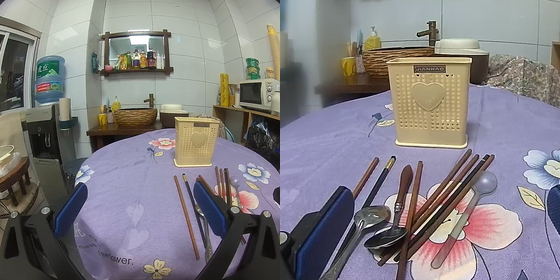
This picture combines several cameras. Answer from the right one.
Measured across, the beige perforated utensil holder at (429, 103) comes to 13.1 cm.
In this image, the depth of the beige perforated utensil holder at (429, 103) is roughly 40.2 cm.
